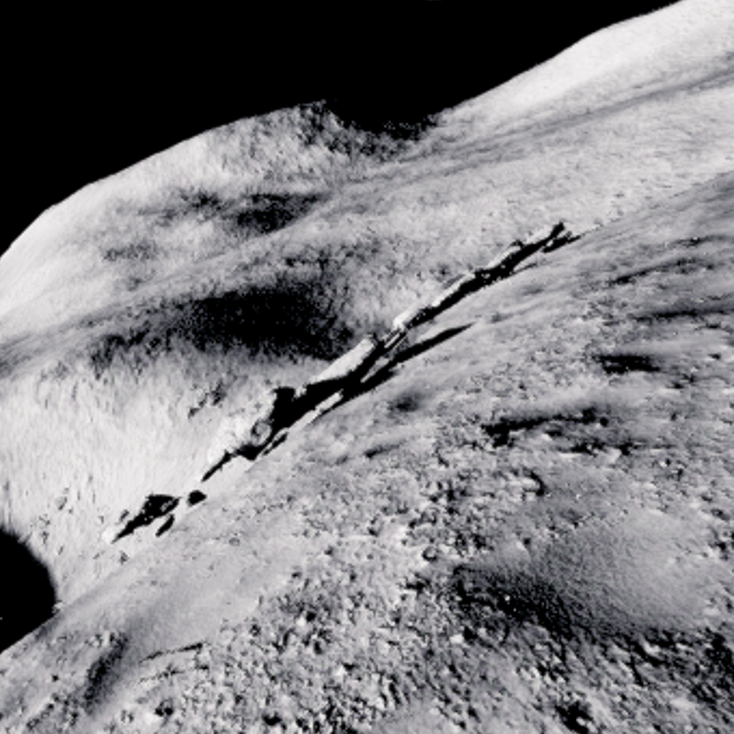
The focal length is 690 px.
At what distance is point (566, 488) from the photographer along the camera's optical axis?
371 centimetres

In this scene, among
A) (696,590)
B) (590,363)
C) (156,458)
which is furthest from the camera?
(156,458)

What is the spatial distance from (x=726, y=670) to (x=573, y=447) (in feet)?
6.69

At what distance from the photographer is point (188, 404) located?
2469 inches

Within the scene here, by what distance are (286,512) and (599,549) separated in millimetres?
2806

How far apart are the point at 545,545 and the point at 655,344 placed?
9.44ft

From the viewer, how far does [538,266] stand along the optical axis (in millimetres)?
12934

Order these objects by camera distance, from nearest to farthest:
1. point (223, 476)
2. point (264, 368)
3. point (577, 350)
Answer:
point (577, 350) < point (223, 476) < point (264, 368)

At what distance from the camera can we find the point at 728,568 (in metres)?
2.71

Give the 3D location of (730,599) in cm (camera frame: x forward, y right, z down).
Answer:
(253, 131, 86)

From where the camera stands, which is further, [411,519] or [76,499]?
[76,499]

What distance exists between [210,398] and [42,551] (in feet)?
66.6

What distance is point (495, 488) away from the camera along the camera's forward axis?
4.00m

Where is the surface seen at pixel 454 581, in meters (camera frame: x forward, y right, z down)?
(3.14, 0.40, 1.01)

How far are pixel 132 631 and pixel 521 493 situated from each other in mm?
2618

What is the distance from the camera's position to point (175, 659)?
3543mm

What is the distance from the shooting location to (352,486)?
5214mm

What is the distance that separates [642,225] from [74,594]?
5089 centimetres

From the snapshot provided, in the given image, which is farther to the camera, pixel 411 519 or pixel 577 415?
pixel 577 415

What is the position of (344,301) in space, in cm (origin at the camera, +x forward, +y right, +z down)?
(8170, -301, -701)

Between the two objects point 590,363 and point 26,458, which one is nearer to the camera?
point 590,363

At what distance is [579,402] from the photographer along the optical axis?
4875 mm

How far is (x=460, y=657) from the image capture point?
2610mm
